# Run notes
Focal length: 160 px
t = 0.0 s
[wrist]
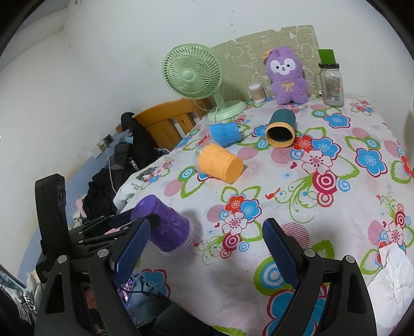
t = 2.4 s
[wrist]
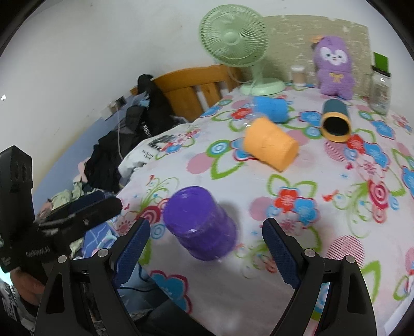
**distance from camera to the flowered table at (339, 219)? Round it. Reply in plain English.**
That's 15 centimeters.

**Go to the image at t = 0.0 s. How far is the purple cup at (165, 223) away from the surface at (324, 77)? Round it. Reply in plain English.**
Close to 56 centimeters.

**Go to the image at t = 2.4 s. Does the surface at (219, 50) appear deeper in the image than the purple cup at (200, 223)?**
Yes.

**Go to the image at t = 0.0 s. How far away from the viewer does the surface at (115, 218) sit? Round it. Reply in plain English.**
The camera is 20 centimeters from the surface at (115, 218).

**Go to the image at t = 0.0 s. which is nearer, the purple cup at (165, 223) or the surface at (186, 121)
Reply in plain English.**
Pretty sure it's the purple cup at (165, 223).

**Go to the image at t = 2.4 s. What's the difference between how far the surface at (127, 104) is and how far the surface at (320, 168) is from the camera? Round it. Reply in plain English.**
The surface at (127, 104) is farther by 93 centimeters.

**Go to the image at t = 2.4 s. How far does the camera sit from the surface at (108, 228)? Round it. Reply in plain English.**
Somewhere near 69 centimeters.

